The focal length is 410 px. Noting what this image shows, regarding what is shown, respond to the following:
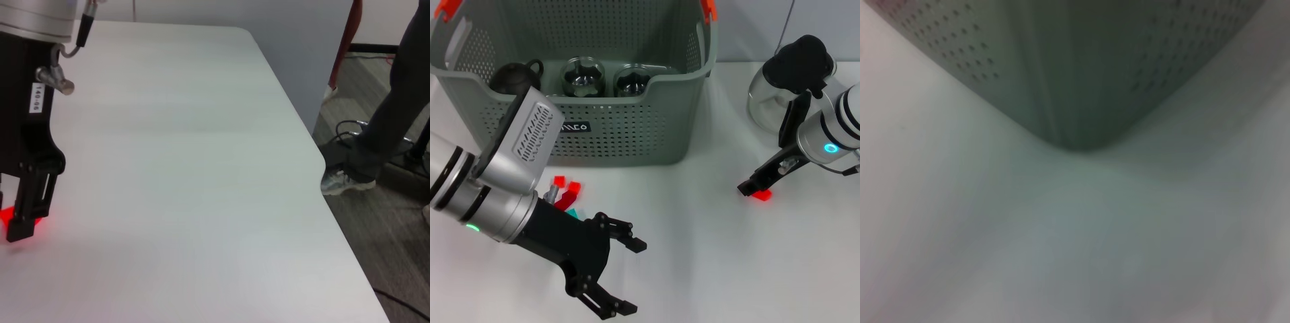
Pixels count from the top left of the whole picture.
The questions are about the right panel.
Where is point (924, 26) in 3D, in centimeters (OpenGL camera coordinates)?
(-6.7, 6.0, -17.9)

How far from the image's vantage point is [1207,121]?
0.770 ft

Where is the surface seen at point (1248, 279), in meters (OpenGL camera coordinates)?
(0.084, -0.057, -0.203)

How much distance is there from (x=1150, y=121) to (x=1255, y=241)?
0.277ft

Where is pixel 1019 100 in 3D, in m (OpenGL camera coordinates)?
(-0.028, 0.030, -0.189)

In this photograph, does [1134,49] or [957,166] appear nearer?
[1134,49]

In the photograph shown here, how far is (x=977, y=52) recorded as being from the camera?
0.163 m

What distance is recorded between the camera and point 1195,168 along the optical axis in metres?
0.225

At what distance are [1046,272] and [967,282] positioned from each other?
4.0 centimetres

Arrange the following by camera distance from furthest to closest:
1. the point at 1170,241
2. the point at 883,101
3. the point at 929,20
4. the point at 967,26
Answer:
the point at 883,101
the point at 1170,241
the point at 929,20
the point at 967,26

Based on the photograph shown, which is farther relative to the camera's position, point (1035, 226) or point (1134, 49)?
point (1035, 226)

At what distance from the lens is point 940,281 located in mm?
210

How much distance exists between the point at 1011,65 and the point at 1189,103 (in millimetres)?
124

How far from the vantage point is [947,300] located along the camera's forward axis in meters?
0.207

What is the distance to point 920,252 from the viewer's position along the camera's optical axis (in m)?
0.216

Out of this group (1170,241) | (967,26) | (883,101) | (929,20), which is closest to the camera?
(967,26)

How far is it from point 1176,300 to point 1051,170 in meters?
0.094

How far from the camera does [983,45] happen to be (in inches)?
5.99

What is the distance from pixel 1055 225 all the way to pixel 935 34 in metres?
0.109

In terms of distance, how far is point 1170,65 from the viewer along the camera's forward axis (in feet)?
0.617

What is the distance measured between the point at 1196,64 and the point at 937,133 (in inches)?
5.98

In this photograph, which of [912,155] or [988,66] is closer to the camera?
[988,66]

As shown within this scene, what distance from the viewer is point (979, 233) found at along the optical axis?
0.716 feet
